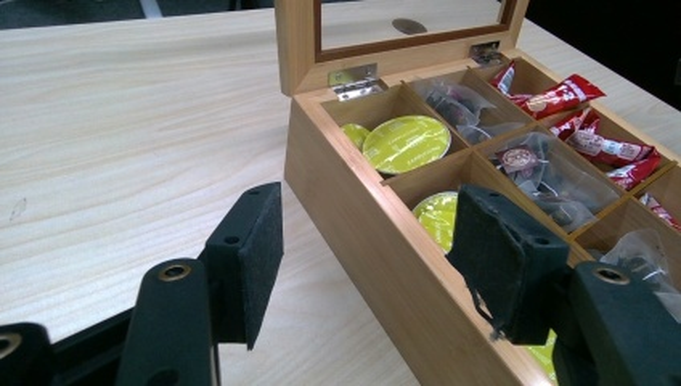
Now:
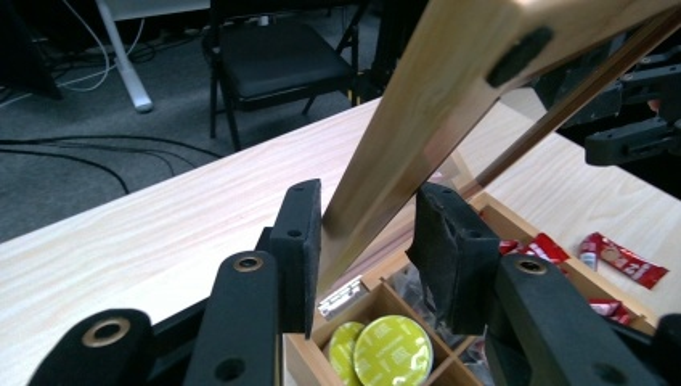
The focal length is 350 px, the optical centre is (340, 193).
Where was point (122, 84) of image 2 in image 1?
[136, 0]
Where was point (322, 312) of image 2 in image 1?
[334, 92]
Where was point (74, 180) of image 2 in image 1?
hidden
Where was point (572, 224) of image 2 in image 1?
hidden
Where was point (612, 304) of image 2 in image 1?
[644, 148]
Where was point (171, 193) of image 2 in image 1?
[179, 26]
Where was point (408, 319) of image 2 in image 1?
[428, 117]
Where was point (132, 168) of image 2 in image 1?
hidden
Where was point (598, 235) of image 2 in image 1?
hidden
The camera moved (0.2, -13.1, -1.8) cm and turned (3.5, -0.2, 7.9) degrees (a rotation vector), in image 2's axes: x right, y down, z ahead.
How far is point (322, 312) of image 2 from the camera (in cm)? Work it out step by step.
Same point in image 1: (334, 92)
Lens distortion: small
Without the rotation = (334, 92) rotated by (-3.5, 0.2, -7.9) degrees = (323, 116)
Shift in y = 116 - 312 = -196 px
Pixels from centre = 116 - 193 = -77 px
Depth = (focal length × move down - pixels from centre × move ahead) / shift = (350 × (-13.1) - (-77) × (-1.8)) / (-196) = (-4585 - 138.6) / (-196) = -4723.6 / (-196) = 24.1 cm
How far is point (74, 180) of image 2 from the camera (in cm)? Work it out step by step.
Same point in image 1: hidden, so can't triangulate
Depth ≈ 123.0 cm
